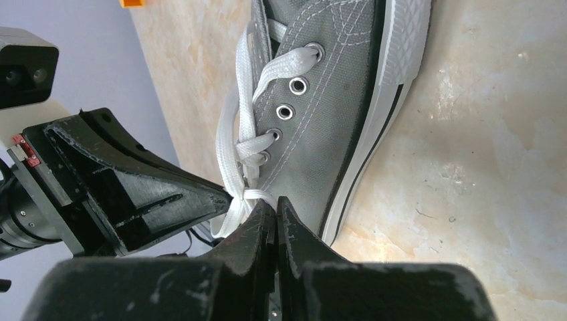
Query: What's the z-distance of the spot at pixel (301,138) from the camera (meters)?
Result: approx. 0.145m
Query: What's the distance from my viewpoint to the spot at pixel (327,167) (meters)?
Result: approx. 0.154m
Query: In this picture, how far from the camera is the spot at pixel (440,207) (meters)?
Result: approx. 0.143m
Query: how far between the spot at pixel (440,207) and the spot at pixel (285,37)
Report lengths in meters.
Result: approx. 0.110m
